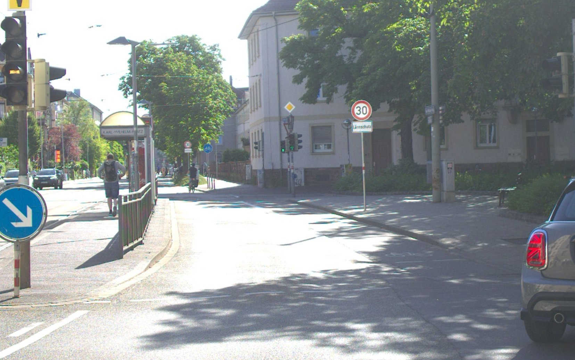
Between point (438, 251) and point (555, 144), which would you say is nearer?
point (438, 251)

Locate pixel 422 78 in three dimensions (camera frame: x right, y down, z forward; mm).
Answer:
(5582, -4187, 49277)

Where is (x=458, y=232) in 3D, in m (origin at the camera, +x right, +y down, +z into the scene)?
(3.41, 1.04, 23.80)

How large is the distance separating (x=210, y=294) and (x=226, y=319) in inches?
85.3

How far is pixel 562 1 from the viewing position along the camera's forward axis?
22148mm

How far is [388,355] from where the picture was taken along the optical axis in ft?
30.5

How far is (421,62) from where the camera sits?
4780 centimetres

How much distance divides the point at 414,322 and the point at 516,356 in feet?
7.34

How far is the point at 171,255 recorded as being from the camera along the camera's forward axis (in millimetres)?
19815

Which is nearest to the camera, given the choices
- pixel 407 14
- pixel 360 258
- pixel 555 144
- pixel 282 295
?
pixel 282 295

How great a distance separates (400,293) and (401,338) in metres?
3.62

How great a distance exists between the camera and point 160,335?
10623 millimetres

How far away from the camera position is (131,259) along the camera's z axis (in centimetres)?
1810

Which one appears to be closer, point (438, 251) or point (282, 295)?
point (282, 295)

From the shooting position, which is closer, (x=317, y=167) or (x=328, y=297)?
(x=328, y=297)

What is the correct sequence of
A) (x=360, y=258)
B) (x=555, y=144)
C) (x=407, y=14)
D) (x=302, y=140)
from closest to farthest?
(x=360, y=258)
(x=407, y=14)
(x=302, y=140)
(x=555, y=144)

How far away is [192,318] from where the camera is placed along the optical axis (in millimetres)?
11774

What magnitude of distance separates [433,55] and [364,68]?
17403mm

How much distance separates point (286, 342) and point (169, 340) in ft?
3.41

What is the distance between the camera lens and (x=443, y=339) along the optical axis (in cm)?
1014

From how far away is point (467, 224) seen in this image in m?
25.7

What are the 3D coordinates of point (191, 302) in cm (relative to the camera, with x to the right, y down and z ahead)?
(-106, 134, 1316)

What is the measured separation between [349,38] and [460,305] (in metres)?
50.1
